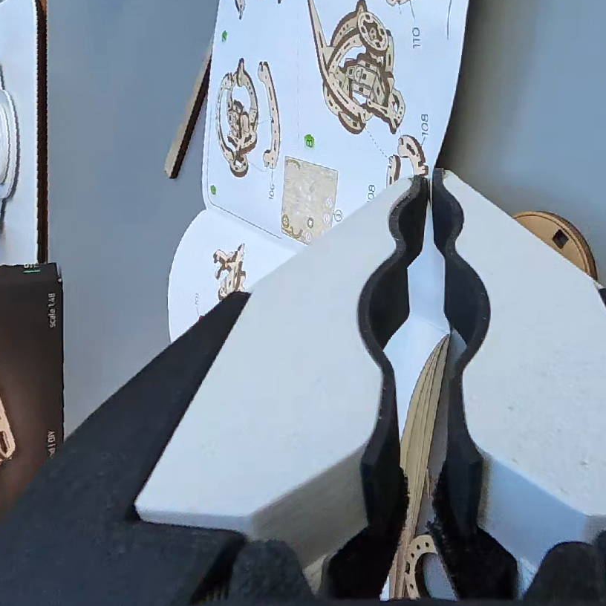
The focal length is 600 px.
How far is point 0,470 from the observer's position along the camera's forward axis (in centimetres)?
44.5

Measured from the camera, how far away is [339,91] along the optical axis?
17.1 centimetres

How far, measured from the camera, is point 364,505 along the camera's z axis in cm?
7.6

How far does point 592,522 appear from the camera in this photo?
6.1 cm

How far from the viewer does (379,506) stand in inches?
3.07

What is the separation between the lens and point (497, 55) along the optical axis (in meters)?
0.128

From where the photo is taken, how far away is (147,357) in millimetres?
317
